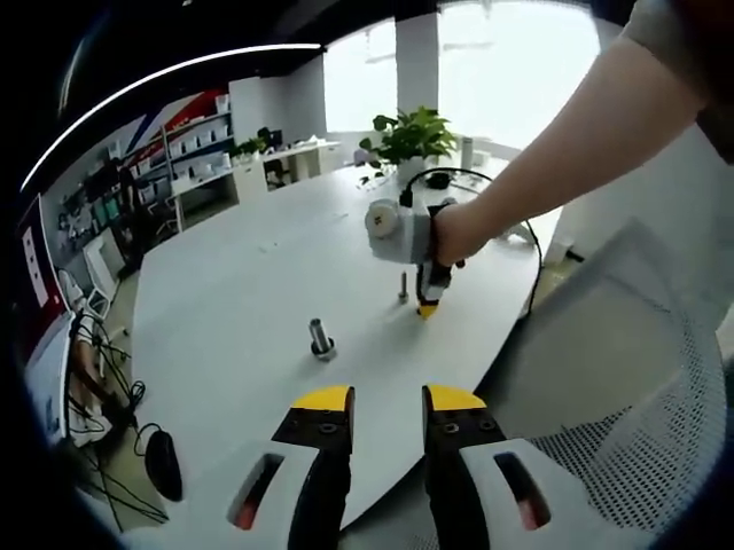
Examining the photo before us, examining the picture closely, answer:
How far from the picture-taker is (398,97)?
2.375m

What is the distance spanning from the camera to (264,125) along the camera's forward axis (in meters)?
4.192

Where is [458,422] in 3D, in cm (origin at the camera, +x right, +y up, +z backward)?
(2.7, -5.3, -7.6)

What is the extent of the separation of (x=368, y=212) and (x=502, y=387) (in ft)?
0.938

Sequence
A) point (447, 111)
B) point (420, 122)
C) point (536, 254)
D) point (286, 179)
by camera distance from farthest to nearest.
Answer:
point (286, 179), point (447, 111), point (420, 122), point (536, 254)

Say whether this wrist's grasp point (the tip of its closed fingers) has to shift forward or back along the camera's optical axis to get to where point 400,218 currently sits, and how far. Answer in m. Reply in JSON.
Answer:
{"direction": "forward", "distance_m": 0.132}

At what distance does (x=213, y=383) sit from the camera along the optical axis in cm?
27.8

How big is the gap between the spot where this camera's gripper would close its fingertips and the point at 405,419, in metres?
0.174

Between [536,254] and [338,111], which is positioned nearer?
[536,254]

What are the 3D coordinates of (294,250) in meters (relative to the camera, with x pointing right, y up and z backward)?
(-0.226, 0.073, -0.576)

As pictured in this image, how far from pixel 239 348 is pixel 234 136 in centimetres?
568.3

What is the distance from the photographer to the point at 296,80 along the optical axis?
3666 millimetres

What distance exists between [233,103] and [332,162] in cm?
330.5

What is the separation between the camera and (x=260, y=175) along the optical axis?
258.8cm

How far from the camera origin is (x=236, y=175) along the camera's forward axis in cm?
238.4

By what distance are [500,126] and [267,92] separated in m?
5.034

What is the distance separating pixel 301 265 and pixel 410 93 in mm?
2825

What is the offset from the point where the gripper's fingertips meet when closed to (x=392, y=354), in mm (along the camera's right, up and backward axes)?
(14, -55, -207)

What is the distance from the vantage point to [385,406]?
26.8 cm

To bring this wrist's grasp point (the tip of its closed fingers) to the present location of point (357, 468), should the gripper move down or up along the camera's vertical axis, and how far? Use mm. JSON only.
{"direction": "down", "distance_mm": 154}

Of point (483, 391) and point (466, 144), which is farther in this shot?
point (466, 144)

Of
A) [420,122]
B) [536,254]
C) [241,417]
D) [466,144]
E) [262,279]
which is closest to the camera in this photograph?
[241,417]

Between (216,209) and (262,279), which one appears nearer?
(262,279)

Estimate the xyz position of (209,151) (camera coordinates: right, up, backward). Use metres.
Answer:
(-3.796, 2.770, -3.690)

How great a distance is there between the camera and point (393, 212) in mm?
250

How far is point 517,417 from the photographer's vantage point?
21.8 cm

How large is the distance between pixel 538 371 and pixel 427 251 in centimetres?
21.2
